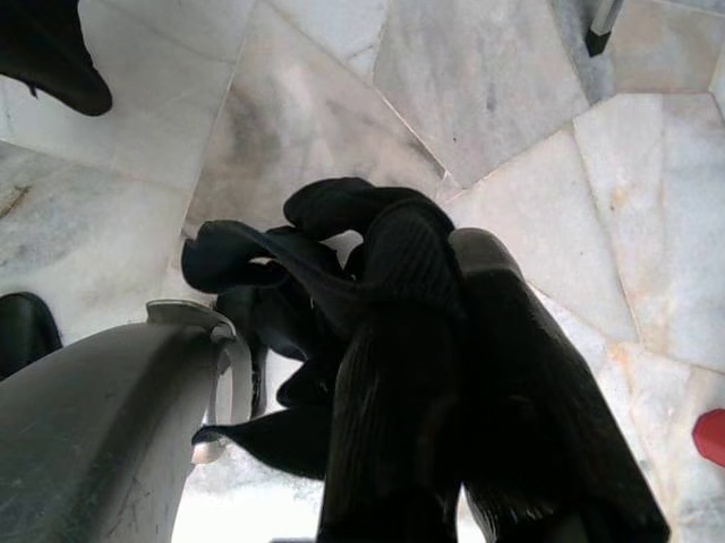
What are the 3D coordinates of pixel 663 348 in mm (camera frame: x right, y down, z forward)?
(456, 123, 702)

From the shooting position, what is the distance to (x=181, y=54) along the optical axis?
584 mm

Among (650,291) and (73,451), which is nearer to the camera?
(73,451)

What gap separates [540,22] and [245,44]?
0.411 metres

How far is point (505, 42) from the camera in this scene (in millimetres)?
642

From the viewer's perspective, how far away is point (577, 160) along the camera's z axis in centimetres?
66.5

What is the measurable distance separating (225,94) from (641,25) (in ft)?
1.973

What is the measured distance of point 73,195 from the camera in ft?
1.880

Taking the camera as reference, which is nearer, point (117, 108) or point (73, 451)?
point (73, 451)

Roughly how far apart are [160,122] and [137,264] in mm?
183

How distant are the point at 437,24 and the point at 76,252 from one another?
56.2 cm

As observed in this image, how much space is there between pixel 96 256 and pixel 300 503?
423 millimetres

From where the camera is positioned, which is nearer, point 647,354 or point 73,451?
point 73,451

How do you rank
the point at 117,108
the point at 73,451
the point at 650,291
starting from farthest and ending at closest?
the point at 650,291 > the point at 117,108 > the point at 73,451

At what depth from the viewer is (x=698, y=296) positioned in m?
0.706

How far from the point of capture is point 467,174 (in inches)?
25.28

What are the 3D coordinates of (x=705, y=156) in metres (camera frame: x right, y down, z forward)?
(0.516, -0.169, 0.696)

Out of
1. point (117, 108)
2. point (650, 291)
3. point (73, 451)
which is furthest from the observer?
point (650, 291)

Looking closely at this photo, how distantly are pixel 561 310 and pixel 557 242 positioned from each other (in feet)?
0.326

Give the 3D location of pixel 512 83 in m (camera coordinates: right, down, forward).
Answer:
(0.208, -0.261, 0.646)

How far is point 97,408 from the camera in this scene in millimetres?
154

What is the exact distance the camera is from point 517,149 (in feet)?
2.136

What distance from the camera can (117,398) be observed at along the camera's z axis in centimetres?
16.4
